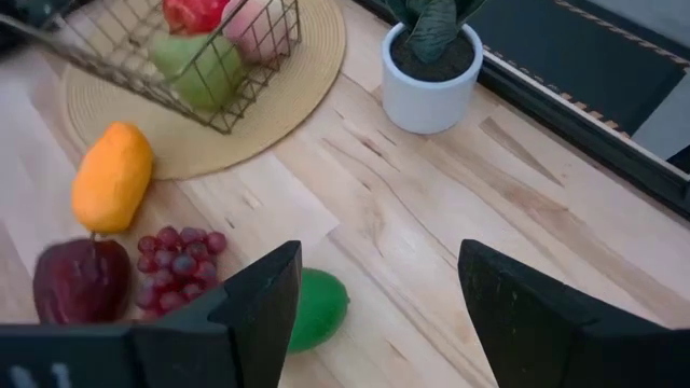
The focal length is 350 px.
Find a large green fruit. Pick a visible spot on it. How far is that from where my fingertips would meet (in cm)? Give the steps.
Where the fingertips would meet: pixel (381, 256), depth: about 10.9 cm
Large green fruit: pixel (174, 49), depth: about 35.5 cm
Ahead = object depth - fingertip depth = 35.5 - 10.9 = 24.6 cm
Right of the fingertips: about -18.9 cm
Down from the fingertips: about -17.1 cm
Straight-line distance = sqrt(ahead^2 + right^2 + down^2) = sqrt(24.6^2 + (-18.9)^2 + (-17.1)^2) = 35.4 cm
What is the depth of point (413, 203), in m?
0.347
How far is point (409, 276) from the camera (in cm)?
31.8
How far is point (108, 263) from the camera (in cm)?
29.9
